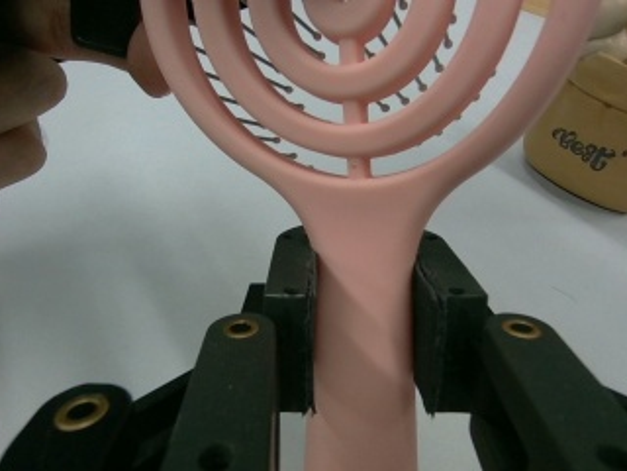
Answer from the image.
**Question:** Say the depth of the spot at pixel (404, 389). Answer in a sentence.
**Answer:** The camera is 8.4 centimeters from the spot at pixel (404, 389).

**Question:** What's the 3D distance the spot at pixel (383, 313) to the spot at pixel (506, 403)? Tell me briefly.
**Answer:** Just about 2.8 centimeters.

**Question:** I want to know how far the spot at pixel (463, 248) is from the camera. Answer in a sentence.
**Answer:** It's about 22.3 centimeters away.

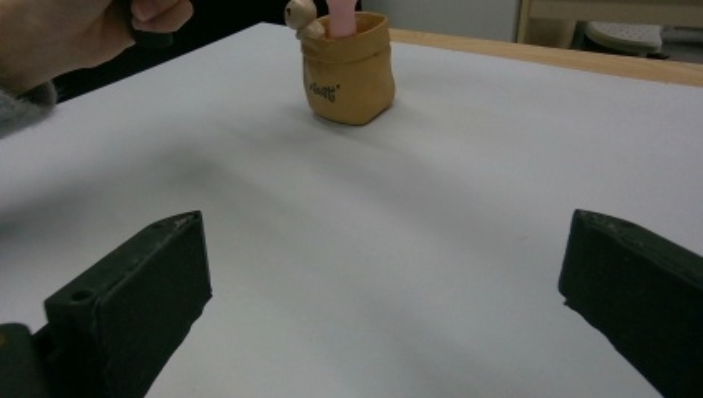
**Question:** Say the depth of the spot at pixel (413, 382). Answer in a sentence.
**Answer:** The camera is 15.2 centimeters from the spot at pixel (413, 382).

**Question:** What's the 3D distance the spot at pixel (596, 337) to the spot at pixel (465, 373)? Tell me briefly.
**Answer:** Just about 5.9 centimeters.

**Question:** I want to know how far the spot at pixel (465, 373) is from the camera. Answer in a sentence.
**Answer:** It's about 15.1 centimeters away.

